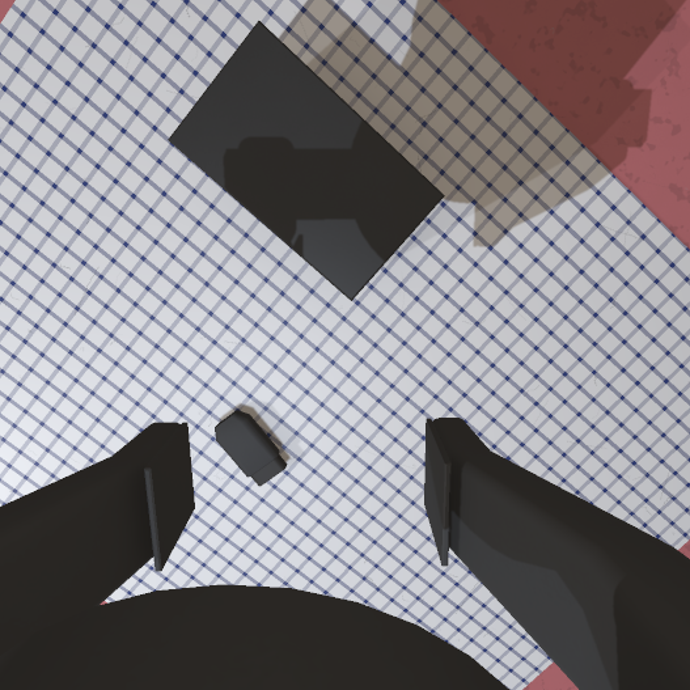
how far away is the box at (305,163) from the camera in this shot 18.0 centimetres
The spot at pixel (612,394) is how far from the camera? 27.1 centimetres
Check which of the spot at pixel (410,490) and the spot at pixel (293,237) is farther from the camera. The spot at pixel (410,490)
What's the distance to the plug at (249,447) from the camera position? 26.9 centimetres
